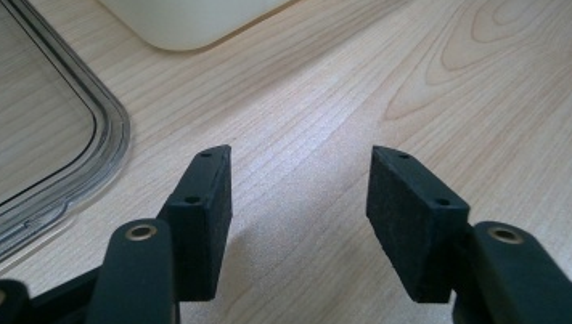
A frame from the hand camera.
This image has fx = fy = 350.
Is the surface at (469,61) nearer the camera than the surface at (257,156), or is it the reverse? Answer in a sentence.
The surface at (469,61) and the surface at (257,156) differ in depth, and the closer of them is the surface at (257,156).

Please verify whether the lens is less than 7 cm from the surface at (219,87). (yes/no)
No.

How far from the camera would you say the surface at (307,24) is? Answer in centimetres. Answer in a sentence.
The distance between the camera and the surface at (307,24) comes out to 18.1 cm.

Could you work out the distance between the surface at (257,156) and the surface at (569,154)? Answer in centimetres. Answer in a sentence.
From the surface at (257,156) to the surface at (569,154) it is 12.1 cm.

